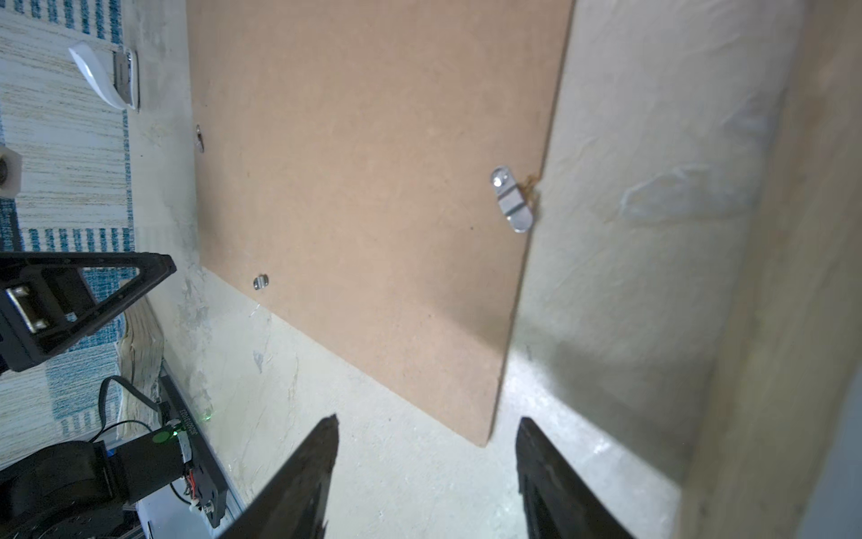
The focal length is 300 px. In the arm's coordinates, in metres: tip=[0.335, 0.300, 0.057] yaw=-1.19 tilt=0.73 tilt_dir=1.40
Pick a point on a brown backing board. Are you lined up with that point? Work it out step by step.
Brown backing board: at (373, 187)
Where the gripper would land, going straight down: (479, 388)
Offset right in the picture ≈ -0.055 m
Offset up in the picture ≈ 0.079 m
Picture right, in the arm's axes = (cos(yaw), sin(yaw)) = (cos(-1.19), sin(-1.19)) = (0.372, -0.928)
Picture up, in the arm's axes = (-sin(yaw), cos(yaw)) = (0.928, 0.372)
Move = offset right · picture right + offset up · picture up = -0.055 · (0.372, -0.928) + 0.079 · (0.928, 0.372) = (0.053, 0.080) m
Goal = tip + move = (0.335, 0.300) + (0.053, 0.080) = (0.388, 0.380) m
Distance to move = √(0.053² + 0.080²) = 0.096 m
Lined up (within 0.02 m)? 0.096 ≥ 0.02, so no
